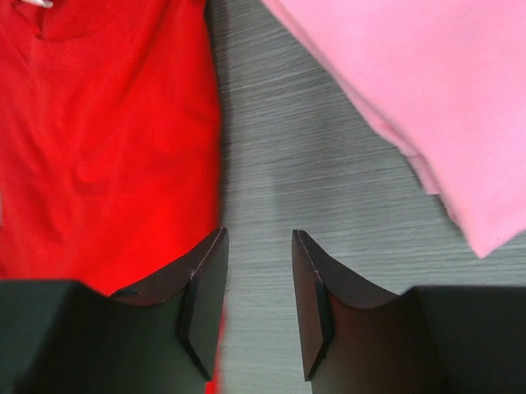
| fingertip plane to the red cloth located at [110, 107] (cm) | 11.9 |
| the red cloth side relative to gripper (left/right) | left |
